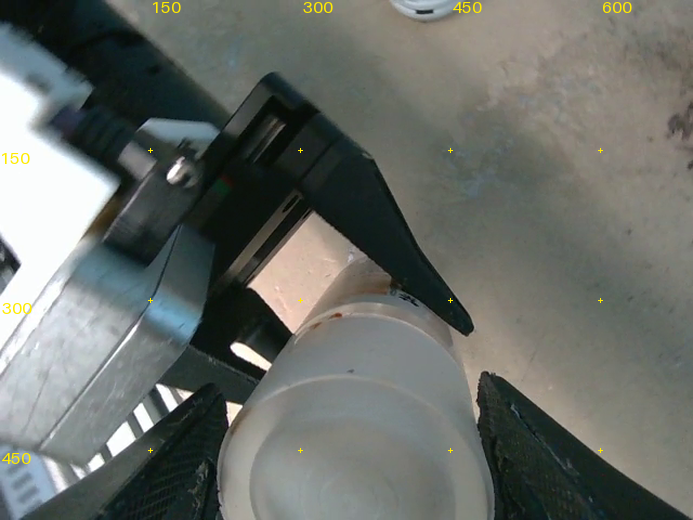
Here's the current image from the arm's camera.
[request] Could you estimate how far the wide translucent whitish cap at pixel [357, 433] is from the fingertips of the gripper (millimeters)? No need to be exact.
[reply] 23
